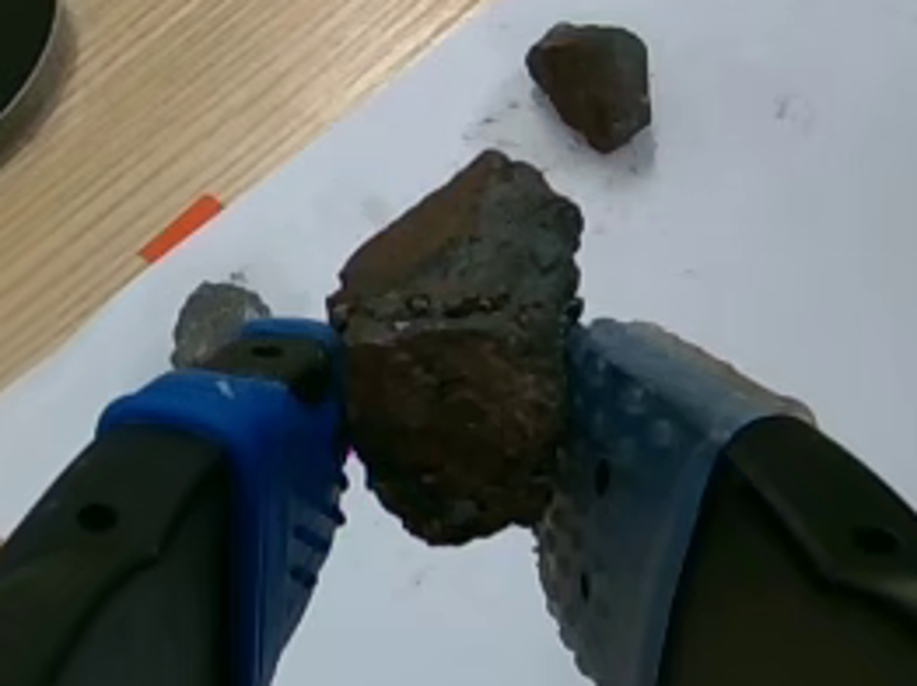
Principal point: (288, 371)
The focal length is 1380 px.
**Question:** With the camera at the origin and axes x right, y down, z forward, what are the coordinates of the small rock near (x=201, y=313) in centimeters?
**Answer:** (-1.7, -1.1, 26.0)

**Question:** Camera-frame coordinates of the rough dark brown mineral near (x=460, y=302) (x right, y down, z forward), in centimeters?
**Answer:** (1.7, -0.7, 13.7)

